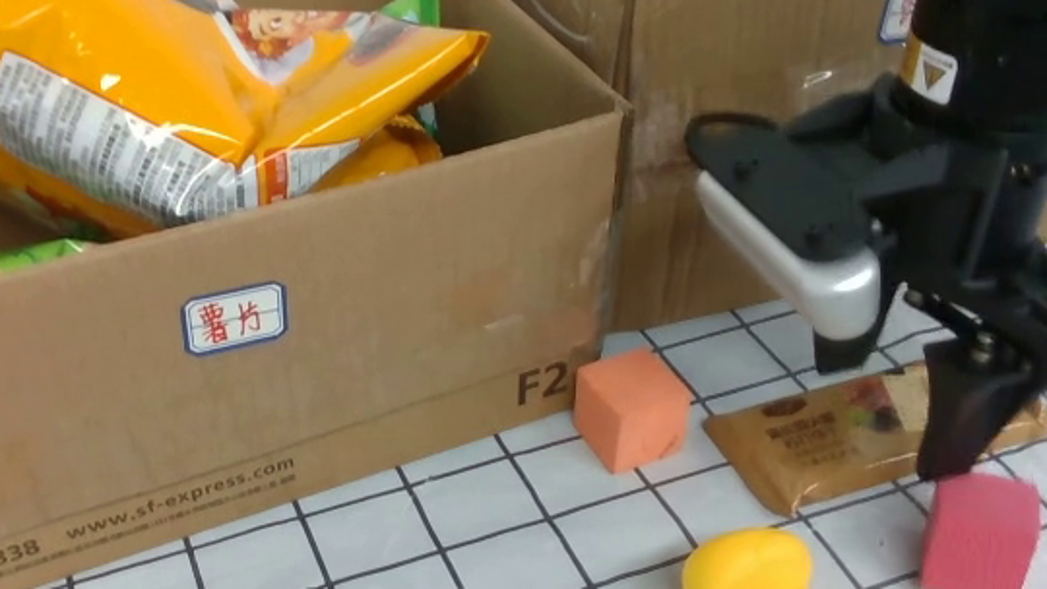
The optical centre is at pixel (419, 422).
Using the camera axes x right, y down, z forward, what are the x, y, z coordinates of the brown snack bar in cm? -> (17.3, 1.1, 50.4)
